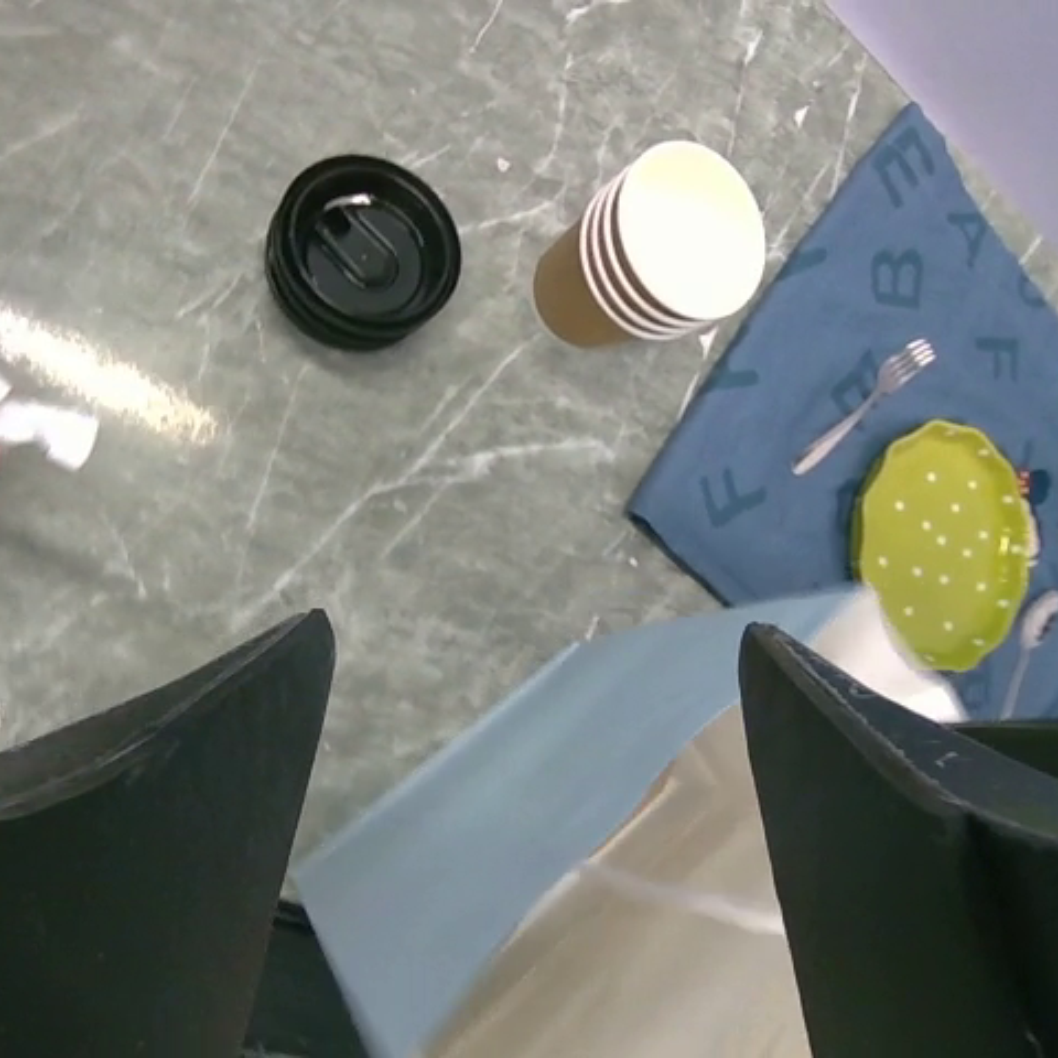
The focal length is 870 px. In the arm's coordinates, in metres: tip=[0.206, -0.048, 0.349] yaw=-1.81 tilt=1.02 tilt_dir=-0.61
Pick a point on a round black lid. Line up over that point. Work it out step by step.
Round black lid: pixel (362, 236)
Where the gripper would land: (221, 584)
Error right in the image ≈ 0.055 m
Error up in the image ≈ 0.176 m
Image right, in the arm's axes = (cos(yaw), sin(yaw)) = (cos(-1.81), sin(-1.81)) = (-0.237, -0.972)
Image up, in the arm's axes = (-sin(yaw), cos(yaw)) = (0.972, -0.237)
Move = error right · image right + error up · image up = 0.055 · (-0.237, -0.972) + 0.176 · (0.972, -0.237) = (0.158, -0.095) m
Target = tip + move = (0.206, -0.048) + (0.158, -0.095) = (0.364, -0.143) m
Distance to move = √(0.158² + (-0.095)²) = 0.184 m
Lined up before the move (within 0.02 m)? 0.184 ≥ 0.02, so no
